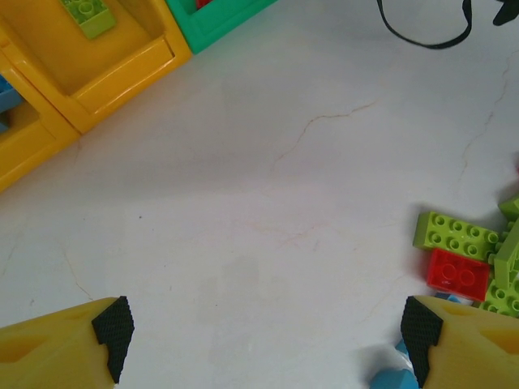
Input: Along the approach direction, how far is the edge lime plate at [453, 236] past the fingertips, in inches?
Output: ~6.4 inches.
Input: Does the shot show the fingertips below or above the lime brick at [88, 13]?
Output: Below.
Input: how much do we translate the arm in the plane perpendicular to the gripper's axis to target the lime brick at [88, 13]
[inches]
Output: Left 6.4 inches, up 3.8 inches.
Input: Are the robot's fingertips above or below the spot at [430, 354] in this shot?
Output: Above.
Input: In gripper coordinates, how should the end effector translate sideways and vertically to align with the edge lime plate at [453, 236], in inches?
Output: Right 6.5 inches, down 3.1 inches.
